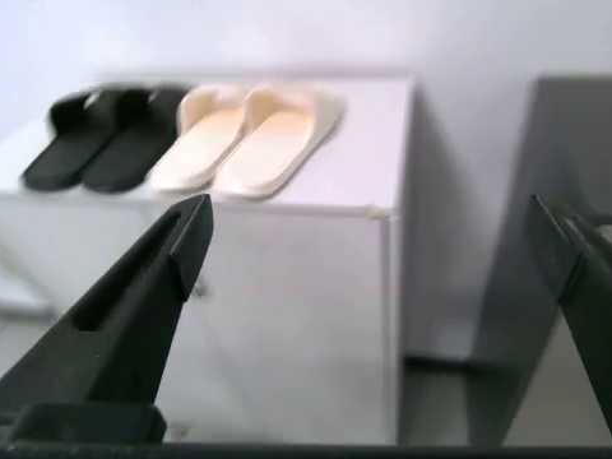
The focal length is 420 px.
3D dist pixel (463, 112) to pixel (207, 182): 43.6 centimeters
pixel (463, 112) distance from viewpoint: 66.2 centimeters
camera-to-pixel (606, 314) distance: 8.1 centimeters
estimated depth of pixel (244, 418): 109.7 centimeters
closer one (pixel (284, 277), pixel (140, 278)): pixel (140, 278)
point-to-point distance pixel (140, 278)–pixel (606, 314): 9.9 centimeters
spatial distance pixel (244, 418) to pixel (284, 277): 69.4 centimeters
